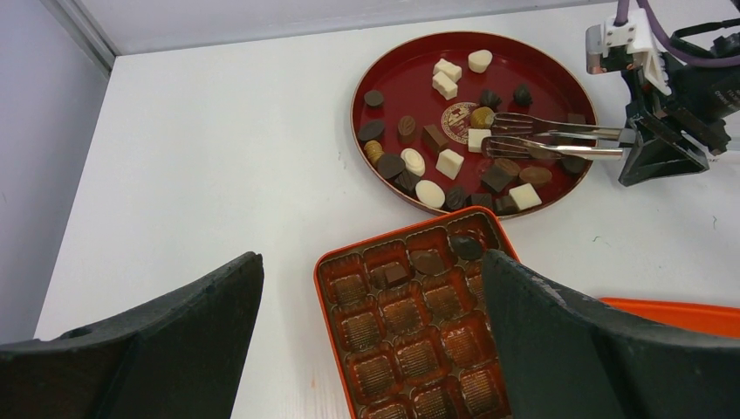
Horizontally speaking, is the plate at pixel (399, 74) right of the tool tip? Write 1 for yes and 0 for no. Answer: 1
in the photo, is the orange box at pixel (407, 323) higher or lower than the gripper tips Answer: lower
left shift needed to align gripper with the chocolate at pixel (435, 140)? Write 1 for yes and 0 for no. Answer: 0
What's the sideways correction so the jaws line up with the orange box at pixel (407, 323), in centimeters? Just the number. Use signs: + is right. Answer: 3.3
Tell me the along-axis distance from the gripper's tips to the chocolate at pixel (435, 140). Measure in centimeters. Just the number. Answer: 26.9
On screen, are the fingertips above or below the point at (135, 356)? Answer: above
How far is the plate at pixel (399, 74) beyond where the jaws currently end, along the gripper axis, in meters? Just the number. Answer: 0.402
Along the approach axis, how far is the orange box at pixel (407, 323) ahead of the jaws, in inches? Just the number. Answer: 2.7
